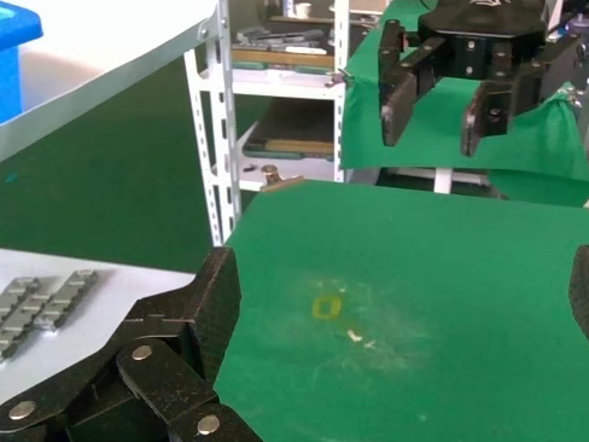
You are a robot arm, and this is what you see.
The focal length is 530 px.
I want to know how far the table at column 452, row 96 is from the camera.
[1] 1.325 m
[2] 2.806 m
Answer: 1
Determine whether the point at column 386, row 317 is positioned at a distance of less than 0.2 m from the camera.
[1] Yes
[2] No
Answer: 2
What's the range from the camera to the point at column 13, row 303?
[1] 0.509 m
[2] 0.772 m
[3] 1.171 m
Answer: 2
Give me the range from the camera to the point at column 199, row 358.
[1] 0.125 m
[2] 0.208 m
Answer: 1
